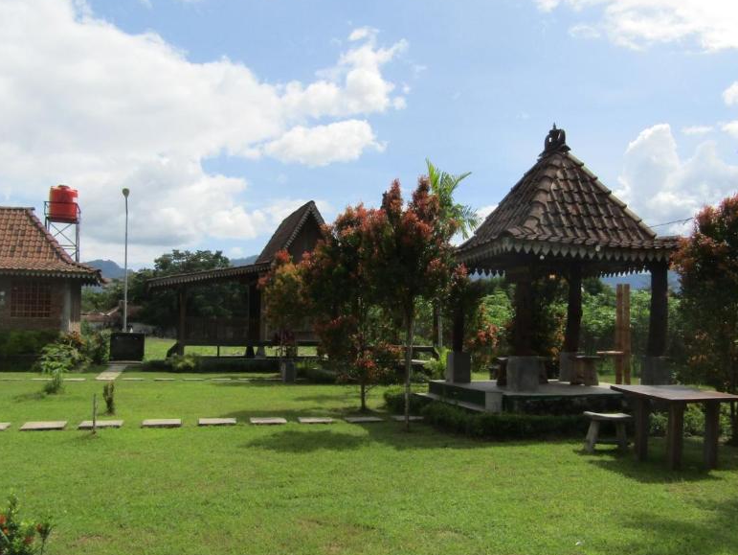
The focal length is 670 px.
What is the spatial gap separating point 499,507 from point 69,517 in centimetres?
370

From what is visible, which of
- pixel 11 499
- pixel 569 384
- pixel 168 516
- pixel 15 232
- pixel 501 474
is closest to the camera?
pixel 11 499

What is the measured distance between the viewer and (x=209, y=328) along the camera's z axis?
81.7ft

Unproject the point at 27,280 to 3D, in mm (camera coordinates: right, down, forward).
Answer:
(-11323, 117, 22763)

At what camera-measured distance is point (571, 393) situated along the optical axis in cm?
1080

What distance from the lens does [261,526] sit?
5.40m

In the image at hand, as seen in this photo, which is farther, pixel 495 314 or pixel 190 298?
pixel 190 298

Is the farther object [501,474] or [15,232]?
[15,232]

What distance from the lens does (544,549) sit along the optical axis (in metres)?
4.79

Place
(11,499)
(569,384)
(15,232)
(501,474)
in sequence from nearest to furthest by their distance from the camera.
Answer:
(11,499)
(501,474)
(569,384)
(15,232)

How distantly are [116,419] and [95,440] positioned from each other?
1.89 metres

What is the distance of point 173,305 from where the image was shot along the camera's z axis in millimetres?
48818

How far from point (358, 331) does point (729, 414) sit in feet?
20.9

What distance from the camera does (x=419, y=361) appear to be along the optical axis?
66.7ft

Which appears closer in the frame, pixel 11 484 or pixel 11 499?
pixel 11 499

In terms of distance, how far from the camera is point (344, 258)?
49.0 feet

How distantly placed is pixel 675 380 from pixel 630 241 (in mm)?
2478

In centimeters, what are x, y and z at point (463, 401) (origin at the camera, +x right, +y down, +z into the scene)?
(169, 220, 1184)

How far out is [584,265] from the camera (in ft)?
41.3

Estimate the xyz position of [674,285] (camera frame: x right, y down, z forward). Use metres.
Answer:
(4.98, 0.13, 10.79)

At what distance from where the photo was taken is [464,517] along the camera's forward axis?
18.5 ft

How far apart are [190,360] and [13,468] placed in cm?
1519

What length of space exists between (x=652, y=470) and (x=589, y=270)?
5.92 m
